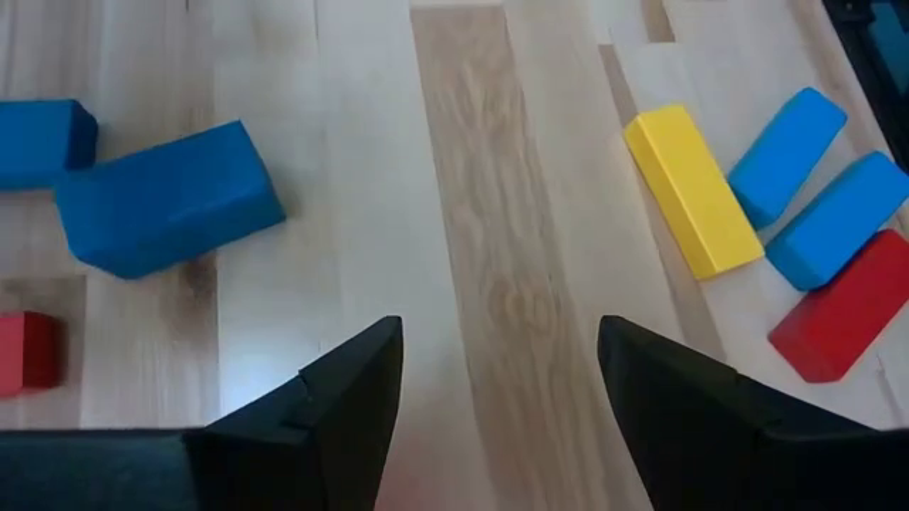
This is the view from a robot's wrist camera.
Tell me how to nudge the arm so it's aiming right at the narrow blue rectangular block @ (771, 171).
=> 12.6 centimetres right, 2.4 centimetres up
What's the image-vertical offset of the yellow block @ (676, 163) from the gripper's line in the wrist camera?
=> 2.8 centimetres up
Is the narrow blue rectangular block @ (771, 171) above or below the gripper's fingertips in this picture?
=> above
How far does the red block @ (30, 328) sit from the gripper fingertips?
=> 15.0 centimetres
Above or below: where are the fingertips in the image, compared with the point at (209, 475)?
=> above
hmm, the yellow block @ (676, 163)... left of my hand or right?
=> right
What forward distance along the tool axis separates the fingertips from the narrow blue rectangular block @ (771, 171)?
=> 10.4 centimetres
